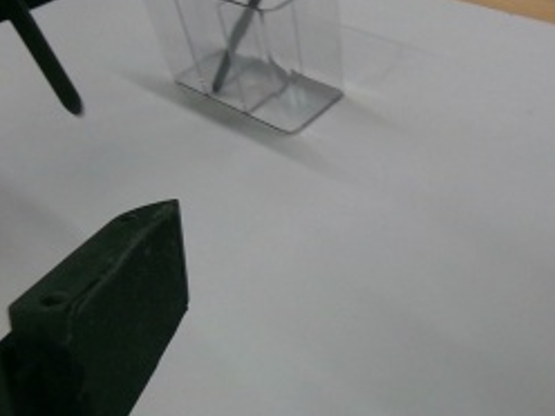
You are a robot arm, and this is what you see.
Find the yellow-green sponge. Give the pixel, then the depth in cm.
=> I can't see the yellow-green sponge here.
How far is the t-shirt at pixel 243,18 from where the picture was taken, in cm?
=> I can't see the t-shirt here.
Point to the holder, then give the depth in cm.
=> 245,25, 27.2 centimetres
